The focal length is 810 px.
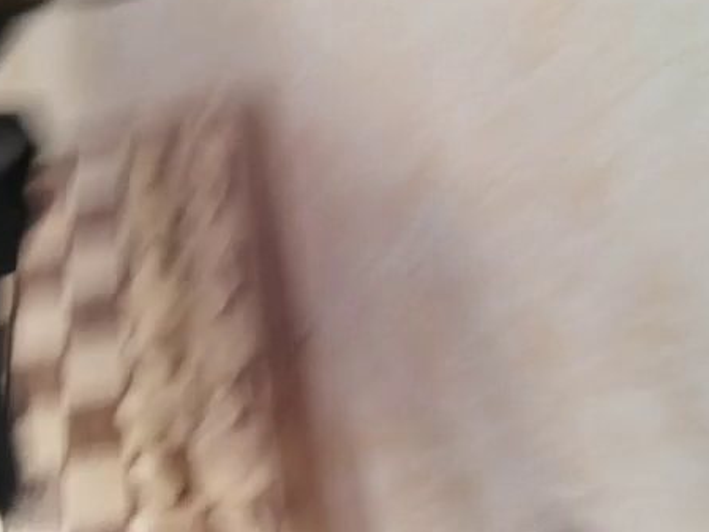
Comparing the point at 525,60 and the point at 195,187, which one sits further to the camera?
the point at 525,60

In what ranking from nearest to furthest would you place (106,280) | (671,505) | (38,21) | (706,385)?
(671,505)
(706,385)
(106,280)
(38,21)

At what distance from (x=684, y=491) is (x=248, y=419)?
18.8 centimetres

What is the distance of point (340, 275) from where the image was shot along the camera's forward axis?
15.79 inches

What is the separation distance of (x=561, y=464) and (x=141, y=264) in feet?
0.713

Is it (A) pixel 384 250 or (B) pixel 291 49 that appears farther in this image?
(B) pixel 291 49

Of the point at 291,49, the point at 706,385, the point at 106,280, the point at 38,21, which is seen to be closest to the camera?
the point at 706,385

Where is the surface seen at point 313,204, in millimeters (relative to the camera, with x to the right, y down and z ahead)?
(-22, -33, 427)

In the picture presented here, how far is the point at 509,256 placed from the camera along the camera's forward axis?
398 mm

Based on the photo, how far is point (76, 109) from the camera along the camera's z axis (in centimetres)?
49.0

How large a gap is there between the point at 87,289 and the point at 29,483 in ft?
0.328

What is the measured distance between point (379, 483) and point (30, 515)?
0.151 metres

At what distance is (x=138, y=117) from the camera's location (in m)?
0.479

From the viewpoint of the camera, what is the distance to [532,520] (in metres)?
0.324

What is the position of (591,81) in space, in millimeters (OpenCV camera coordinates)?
(138, -108, 459)

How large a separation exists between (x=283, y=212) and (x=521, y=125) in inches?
5.66

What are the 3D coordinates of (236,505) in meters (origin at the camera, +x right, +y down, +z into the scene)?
(-0.047, 0.097, 0.313)

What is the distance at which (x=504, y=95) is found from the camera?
0.459 meters

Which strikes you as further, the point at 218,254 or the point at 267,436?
the point at 218,254

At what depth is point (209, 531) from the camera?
1.012 feet

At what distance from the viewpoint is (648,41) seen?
475 mm

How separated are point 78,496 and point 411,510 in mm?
142

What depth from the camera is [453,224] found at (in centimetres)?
41.1
